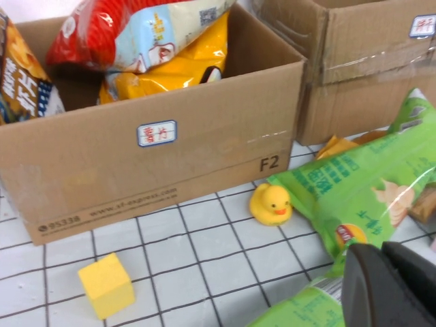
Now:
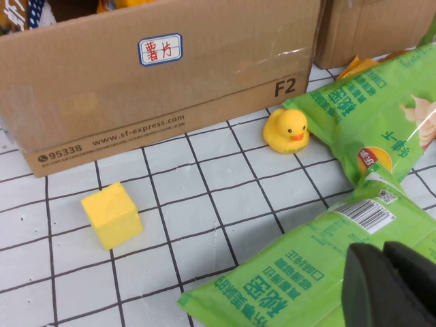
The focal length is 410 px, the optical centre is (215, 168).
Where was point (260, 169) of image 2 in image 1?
[247, 240]
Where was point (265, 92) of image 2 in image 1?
[251, 168]
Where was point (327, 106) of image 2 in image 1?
[307, 184]
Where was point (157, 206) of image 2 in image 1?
[149, 276]
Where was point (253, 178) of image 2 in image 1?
[240, 249]
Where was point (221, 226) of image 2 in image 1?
[209, 297]
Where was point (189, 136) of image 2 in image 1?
[180, 207]
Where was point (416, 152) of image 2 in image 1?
[388, 230]
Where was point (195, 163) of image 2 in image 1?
[185, 233]
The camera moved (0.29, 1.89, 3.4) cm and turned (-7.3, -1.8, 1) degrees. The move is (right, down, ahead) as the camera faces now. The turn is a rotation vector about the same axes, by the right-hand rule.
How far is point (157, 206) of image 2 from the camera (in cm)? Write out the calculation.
Match in image 1: (149, 276)
Lens distortion: small
Corrected for the turn = (149, 276) rotated by (7.3, 1.8, -1) degrees = (165, 222)
Parallax in y = 222 − 206 = 16 px
Pixels from centre = 222 − 168 = 54 px
Depth = (focal length × move down − pixels from centre × move ahead) ÷ parallax = (410 × 1.89 − 54 × 3.4) ÷ 16 = (774.9 − 183.6) ÷ 16 = 591.3 ÷ 16 = 37.0 cm
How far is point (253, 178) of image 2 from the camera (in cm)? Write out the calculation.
Match in image 1: (240, 249)
Lens distortion: small
Corrected for the turn = (240, 249) rotated by (7.3, 1.8, -1) degrees = (253, 195)
Parallax in y = 195 − 178 = 17 px
Pixels from centre = 195 − 168 = 27 px
Depth = (focal length × move down − pixels from centre × move ahead) ÷ parallax = (410 × 1.89 − 27 × 3.4) ÷ 17 = (774.9 − 91.8) ÷ 17 = 683.1 ÷ 17 = 40.2 cm
